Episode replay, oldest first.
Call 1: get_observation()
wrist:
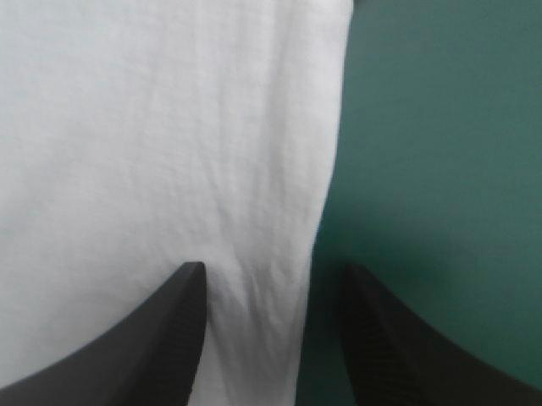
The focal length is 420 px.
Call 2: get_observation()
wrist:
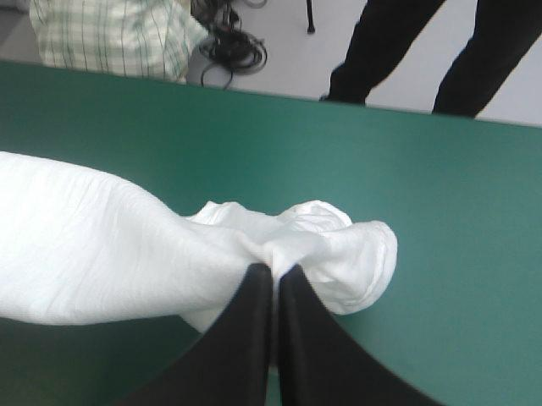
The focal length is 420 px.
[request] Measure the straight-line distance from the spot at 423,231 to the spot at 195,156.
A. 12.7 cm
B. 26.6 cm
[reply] B.
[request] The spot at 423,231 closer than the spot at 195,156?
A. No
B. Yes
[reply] B.
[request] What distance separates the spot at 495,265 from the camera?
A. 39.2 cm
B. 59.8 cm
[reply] A.
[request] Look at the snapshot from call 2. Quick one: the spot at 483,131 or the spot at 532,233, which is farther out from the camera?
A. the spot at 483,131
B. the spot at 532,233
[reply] A.
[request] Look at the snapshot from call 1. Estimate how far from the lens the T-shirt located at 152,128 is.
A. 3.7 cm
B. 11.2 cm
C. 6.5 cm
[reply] B.
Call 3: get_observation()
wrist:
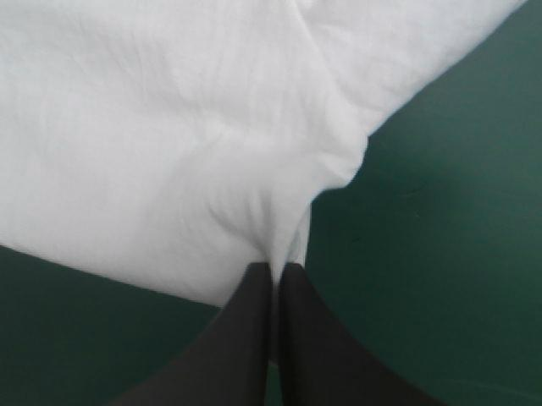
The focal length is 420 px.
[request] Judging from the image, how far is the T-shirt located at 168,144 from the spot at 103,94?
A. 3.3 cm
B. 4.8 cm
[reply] A.
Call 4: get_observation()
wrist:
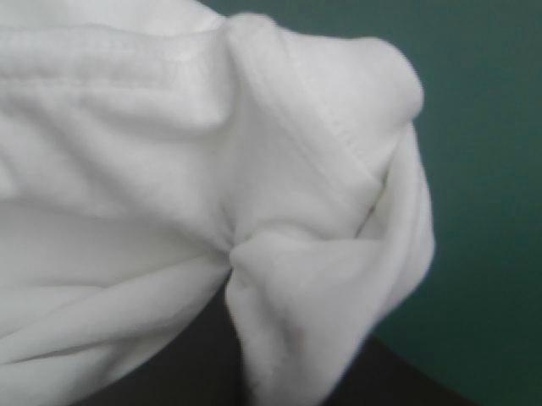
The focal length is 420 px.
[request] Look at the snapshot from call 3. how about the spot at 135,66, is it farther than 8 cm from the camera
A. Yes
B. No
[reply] A.
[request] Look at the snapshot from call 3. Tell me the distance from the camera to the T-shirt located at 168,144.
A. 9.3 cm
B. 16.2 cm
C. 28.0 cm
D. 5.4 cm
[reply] B.
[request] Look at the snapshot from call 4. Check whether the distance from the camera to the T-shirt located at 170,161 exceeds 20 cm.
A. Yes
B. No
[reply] B.
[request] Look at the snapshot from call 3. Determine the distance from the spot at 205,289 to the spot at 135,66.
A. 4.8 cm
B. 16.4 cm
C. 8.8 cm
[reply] C.
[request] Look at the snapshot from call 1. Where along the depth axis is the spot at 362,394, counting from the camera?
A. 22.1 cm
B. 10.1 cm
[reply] B.
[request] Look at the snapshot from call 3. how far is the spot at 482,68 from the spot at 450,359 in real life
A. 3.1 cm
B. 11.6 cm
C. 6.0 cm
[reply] B.
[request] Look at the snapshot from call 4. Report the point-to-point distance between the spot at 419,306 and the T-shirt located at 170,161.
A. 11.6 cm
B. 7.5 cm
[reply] A.
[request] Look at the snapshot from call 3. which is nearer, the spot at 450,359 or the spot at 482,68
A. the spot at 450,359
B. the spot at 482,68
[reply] B.
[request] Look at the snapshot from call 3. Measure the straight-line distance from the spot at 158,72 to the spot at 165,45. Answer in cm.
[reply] 1.0 cm
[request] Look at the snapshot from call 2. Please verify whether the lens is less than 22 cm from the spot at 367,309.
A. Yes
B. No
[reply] B.
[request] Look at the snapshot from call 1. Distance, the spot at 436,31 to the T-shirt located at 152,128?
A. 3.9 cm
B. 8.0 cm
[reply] B.
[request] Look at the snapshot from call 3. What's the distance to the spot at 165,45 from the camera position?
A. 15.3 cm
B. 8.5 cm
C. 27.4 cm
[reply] A.
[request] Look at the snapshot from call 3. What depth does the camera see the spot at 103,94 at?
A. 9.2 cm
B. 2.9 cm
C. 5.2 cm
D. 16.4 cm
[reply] D.
